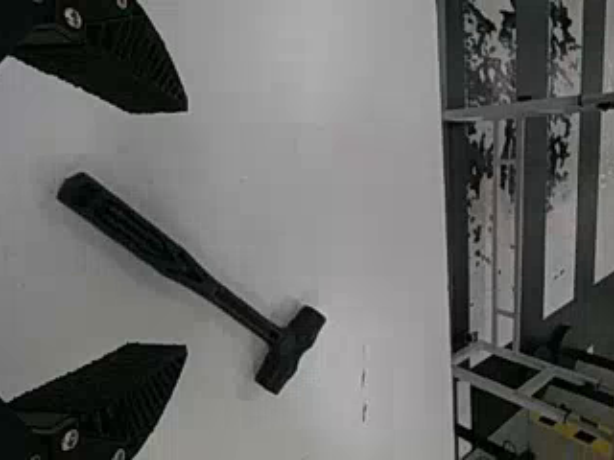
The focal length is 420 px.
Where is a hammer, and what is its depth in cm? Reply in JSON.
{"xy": [83, 196], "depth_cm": 23.0}
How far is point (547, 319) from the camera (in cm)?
238.9
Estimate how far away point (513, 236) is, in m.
2.05
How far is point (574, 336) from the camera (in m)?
2.66
